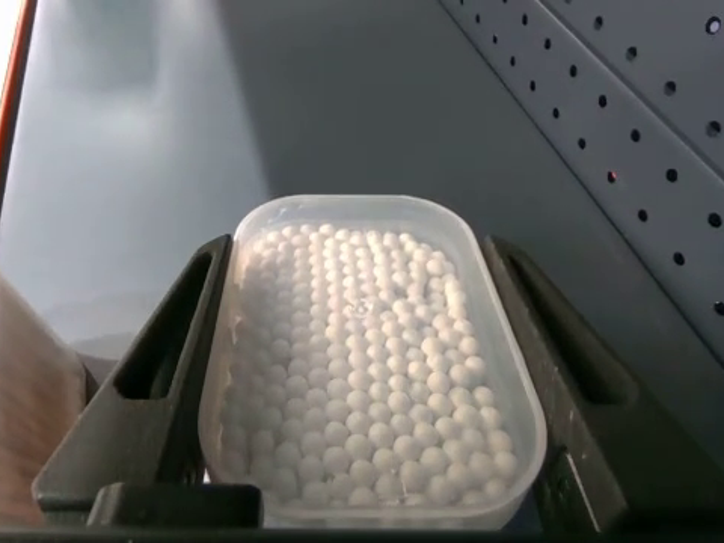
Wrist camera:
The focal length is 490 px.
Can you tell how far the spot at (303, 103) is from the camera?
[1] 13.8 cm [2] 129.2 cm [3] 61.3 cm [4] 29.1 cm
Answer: 4
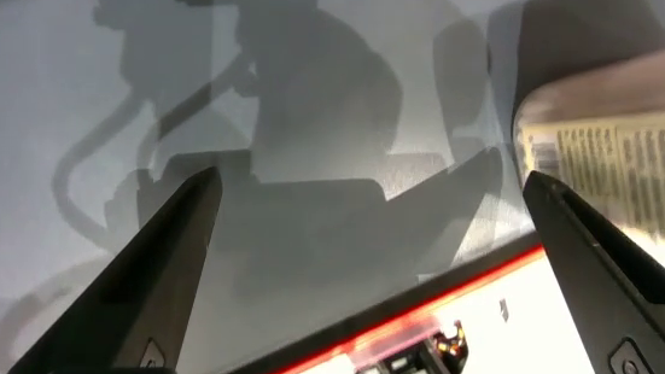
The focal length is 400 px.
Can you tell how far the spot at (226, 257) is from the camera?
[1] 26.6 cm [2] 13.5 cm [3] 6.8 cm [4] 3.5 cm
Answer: 2
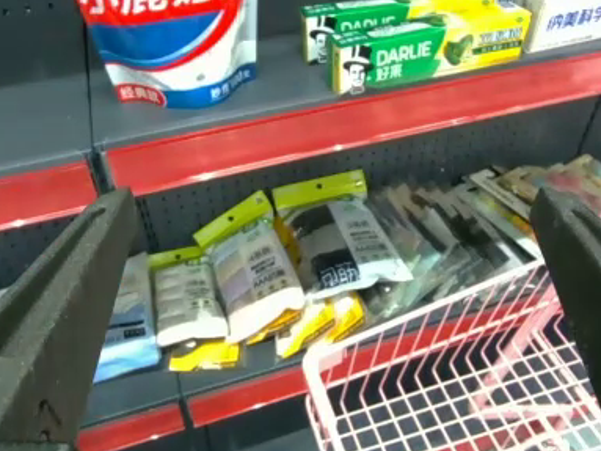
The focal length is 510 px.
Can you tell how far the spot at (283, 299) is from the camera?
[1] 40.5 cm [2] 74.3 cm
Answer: 2
